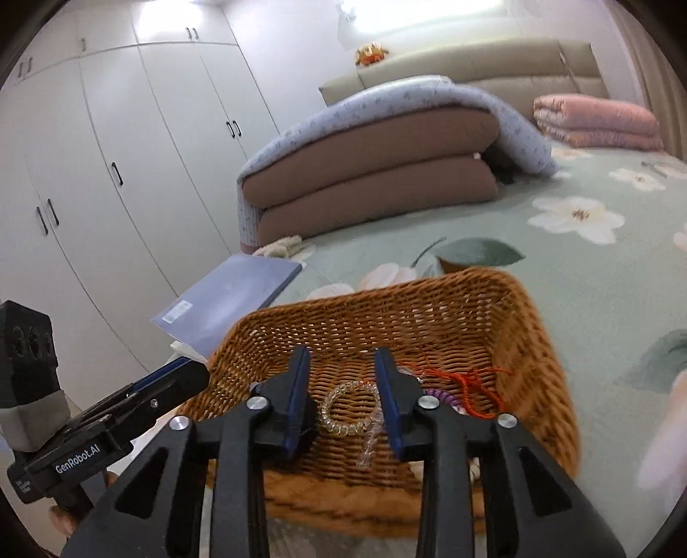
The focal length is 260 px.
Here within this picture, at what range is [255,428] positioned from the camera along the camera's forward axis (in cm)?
7.0

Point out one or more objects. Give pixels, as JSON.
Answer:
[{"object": "red cord", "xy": [464, 378]}]

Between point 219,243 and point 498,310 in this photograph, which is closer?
point 498,310

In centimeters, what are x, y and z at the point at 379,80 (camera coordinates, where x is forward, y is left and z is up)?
(119.4, -21.5, 120.1)

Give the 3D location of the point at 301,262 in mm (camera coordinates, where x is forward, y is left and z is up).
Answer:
(540, 85, 49)

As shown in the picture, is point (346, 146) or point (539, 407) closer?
point (539, 407)

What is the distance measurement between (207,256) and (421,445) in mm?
1386

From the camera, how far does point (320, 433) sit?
180 mm

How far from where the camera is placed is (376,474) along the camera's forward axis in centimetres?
14.5

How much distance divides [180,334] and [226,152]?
1406mm

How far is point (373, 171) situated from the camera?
0.533m

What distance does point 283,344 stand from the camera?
11.05 inches

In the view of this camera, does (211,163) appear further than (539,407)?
Yes

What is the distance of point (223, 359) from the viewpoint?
0.246 meters

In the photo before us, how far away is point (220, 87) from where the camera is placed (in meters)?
1.257

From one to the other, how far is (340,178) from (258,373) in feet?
1.474

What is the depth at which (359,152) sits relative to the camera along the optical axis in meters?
0.507

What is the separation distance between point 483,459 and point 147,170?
142.0cm
